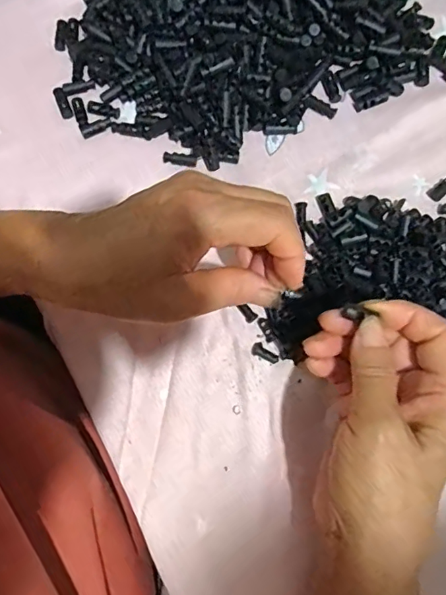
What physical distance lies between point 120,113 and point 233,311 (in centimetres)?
18.2

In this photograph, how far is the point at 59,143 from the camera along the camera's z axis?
0.376 m

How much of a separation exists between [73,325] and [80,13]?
259mm

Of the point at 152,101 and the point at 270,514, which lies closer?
the point at 270,514

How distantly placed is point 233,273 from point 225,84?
0.163 metres

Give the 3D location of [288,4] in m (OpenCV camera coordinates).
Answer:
(0.049, -0.217, 0.362)

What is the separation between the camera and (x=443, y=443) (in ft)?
0.753

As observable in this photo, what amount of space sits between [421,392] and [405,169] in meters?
0.188

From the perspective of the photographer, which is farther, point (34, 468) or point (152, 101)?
point (152, 101)

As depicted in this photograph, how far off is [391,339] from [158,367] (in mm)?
150

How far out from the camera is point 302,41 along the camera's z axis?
36.7 cm

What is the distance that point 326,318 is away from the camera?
0.886 feet

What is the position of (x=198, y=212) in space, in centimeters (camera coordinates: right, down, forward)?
(-1.1, -3.9, 22.4)

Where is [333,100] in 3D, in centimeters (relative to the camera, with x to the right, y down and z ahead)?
(8.5, -15.2, 37.7)

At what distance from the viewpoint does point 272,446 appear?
12.25 inches

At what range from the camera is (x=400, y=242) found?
0.331 m

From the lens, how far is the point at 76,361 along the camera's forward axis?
331 mm

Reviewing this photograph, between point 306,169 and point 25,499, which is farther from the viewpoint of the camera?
point 306,169

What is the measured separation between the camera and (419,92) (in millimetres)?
378

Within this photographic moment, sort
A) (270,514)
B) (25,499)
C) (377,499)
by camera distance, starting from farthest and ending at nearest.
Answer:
(270,514) → (25,499) → (377,499)

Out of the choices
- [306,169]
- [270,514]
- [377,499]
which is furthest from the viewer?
[306,169]

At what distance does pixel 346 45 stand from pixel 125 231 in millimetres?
253

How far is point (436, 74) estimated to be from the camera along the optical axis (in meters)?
0.380
